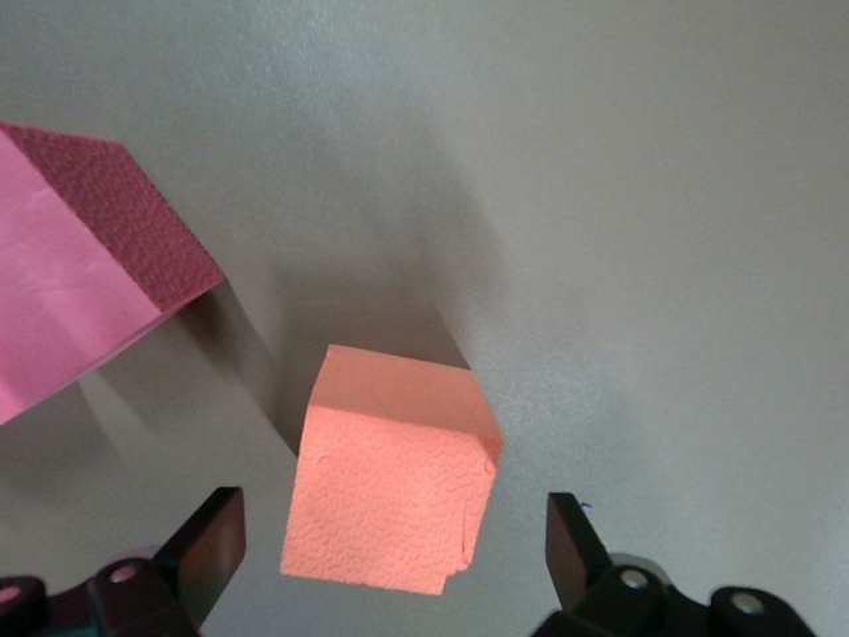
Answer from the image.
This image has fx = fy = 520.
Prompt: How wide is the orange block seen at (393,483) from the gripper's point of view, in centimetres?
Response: 5.8 centimetres.

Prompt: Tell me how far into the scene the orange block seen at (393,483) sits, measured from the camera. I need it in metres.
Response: 0.154 metres.

